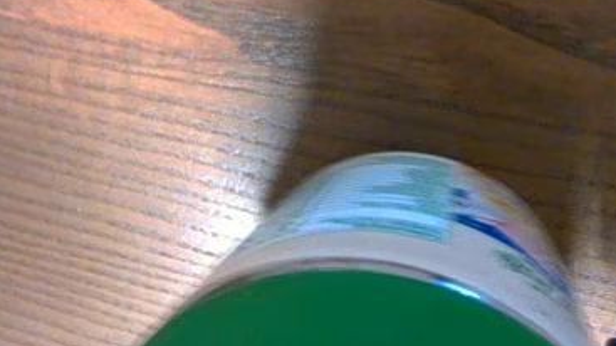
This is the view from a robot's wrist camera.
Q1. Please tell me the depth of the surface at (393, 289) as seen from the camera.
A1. 6.0cm

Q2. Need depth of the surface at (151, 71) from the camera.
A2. 12.6cm

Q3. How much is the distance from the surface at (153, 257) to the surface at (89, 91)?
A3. 4.2cm

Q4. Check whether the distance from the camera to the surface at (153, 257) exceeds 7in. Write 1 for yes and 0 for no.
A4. 0

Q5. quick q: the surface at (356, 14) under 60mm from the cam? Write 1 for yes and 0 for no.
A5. 0

